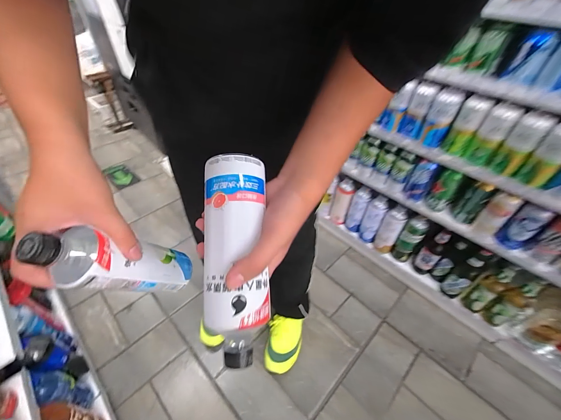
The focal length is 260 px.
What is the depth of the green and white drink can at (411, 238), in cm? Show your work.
Opposite edges: (423, 217), (397, 260)
Physical span: about 20.9 cm
Span in the image = sqrt((423 - 397)^2 + (260 - 217)^2) = 50 px
Distance from the camera = focal length * physical span / span in the image = 260 * 20.9 / 50 = 108.7 cm
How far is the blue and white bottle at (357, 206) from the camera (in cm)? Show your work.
Opposite edges: (367, 188), (348, 230)
Physical span: about 21.1 cm
Span in the image = sqrt((367 - 348)^2 + (230 - 188)^2) = 46 px
Distance from the camera = focal length * physical span / span in the image = 260 * 21.1 / 46 = 119.3 cm
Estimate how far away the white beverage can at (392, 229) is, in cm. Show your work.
Opposite edges: (402, 207), (377, 251)
Physical span: about 21.4 cm
Span in the image = sqrt((402 - 377)^2 + (251 - 207)^2) = 51 px
Distance from the camera = focal length * physical span / span in the image = 260 * 21.4 / 51 = 109.1 cm
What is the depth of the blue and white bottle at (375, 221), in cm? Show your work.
Opposite edges: (383, 196), (361, 240)
Physical span: about 21.5 cm
Span in the image = sqrt((383 - 361)^2 + (240 - 196)^2) = 49 px
Distance from the camera = focal length * physical span / span in the image = 260 * 21.5 / 49 = 114.1 cm
